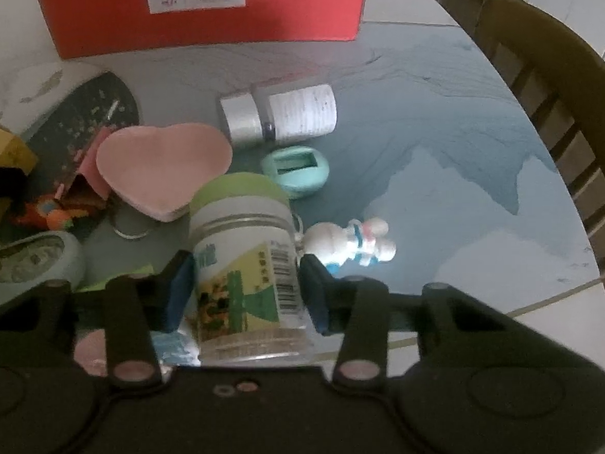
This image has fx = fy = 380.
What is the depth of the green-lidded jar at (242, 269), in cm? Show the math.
Actual size ≈ 3.7 cm
Opposite edges: (196, 274), (296, 265)
Size in pixels = √((296 − 196)² + (274 − 265)²) = 100 px
Depth = focal length × actual size / size in pixels = 380 × 3.7 / 100 = 14.1 cm
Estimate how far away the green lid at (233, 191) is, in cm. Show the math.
Actual size ≈ 3.5 cm
Opposite edges: (194, 195), (280, 187)
Size in pixels = √((280 − 194)² + (195 − 187)²) = 86 px
Depth = focal length × actual size / size in pixels = 380 × 3.5 / 86 = 15.5 cm
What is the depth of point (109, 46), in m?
0.309
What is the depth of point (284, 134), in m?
0.214
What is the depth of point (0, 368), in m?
0.052
